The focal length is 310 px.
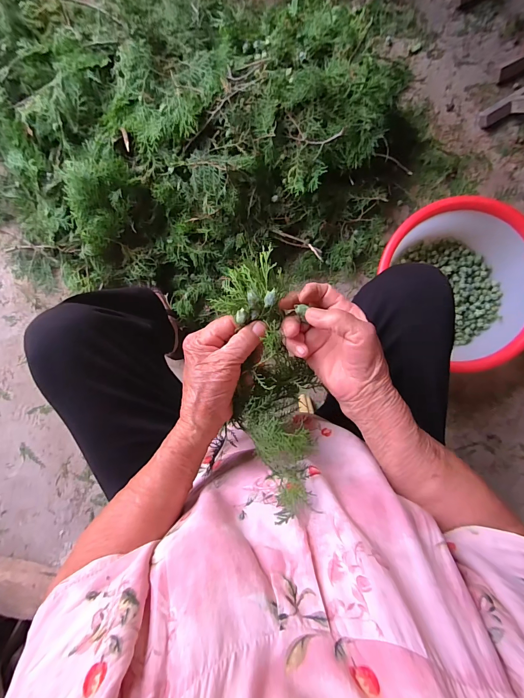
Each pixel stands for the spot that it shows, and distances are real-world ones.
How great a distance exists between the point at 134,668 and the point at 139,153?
0.773 meters

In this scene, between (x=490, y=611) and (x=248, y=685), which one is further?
(x=490, y=611)

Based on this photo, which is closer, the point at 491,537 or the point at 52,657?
the point at 52,657

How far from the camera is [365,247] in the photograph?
2.515 feet

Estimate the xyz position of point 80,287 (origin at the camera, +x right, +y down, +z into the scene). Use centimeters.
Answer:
(-43.1, -14.7, 74.7)

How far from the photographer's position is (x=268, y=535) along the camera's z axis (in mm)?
266

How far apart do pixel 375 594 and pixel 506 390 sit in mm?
807

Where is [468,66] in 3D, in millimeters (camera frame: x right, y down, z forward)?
(493, -676, 751)

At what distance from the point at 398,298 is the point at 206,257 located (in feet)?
1.588

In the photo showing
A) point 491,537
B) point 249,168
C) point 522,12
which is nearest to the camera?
point 491,537

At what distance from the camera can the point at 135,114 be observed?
63.0 cm

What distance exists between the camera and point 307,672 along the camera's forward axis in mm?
182

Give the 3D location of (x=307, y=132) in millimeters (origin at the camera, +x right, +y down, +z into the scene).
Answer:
(90, -432, 625)

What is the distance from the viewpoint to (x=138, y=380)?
379 mm

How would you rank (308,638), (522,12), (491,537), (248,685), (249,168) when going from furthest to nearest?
(522,12)
(249,168)
(491,537)
(308,638)
(248,685)

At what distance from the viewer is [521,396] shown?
0.781 m

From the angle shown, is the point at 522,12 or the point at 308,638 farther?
the point at 522,12

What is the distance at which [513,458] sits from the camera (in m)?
0.788

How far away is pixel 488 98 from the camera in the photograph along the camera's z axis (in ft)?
2.471

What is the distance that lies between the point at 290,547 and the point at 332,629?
5.9 centimetres

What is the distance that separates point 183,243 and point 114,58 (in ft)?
1.262

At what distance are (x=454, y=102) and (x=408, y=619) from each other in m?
1.015

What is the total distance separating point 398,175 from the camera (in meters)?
0.771
